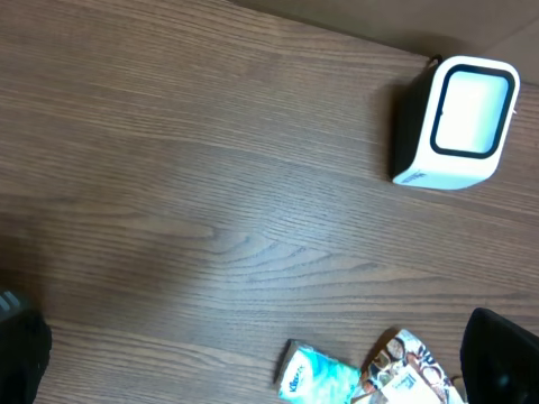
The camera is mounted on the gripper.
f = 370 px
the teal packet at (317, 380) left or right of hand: Right.
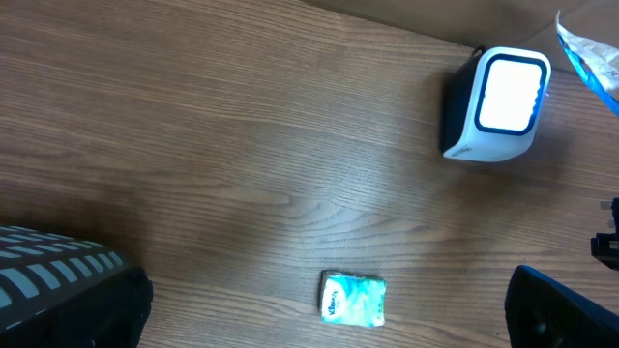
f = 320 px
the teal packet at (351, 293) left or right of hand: Right.
